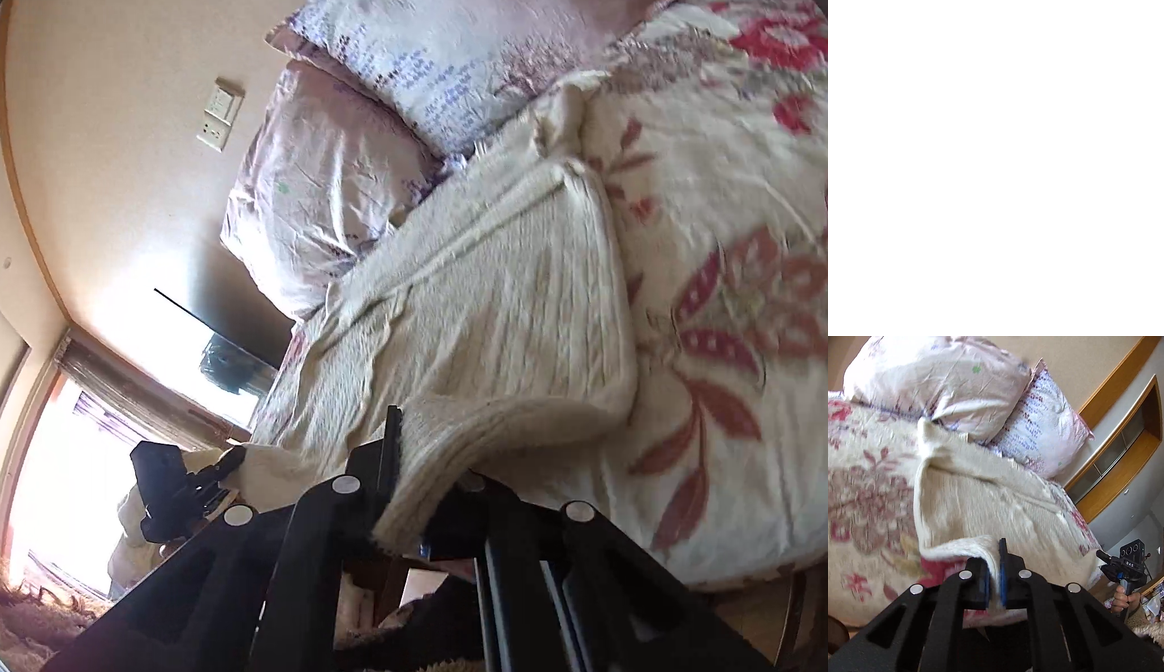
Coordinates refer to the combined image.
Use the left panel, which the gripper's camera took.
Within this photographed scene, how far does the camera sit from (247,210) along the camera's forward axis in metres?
0.617

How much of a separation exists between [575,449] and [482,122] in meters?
0.437

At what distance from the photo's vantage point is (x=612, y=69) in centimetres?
23.9

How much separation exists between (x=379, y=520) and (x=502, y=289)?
0.583ft

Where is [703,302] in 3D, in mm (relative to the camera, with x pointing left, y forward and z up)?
(-116, 103, 12)

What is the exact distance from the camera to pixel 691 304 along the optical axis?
0.108m

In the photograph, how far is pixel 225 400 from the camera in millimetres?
2183

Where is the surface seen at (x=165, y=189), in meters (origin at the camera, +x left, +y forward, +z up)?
(0.706, 0.736, 0.413)

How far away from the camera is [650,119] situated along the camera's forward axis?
16.6 centimetres

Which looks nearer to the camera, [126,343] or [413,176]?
[413,176]

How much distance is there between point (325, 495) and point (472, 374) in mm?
137

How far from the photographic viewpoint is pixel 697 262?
11.1 centimetres

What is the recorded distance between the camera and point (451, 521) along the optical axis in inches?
2.75

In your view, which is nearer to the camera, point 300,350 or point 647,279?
point 647,279

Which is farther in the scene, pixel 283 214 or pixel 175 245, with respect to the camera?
pixel 175 245

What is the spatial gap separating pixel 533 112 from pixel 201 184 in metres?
0.812

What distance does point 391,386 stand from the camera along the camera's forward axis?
0.877 feet
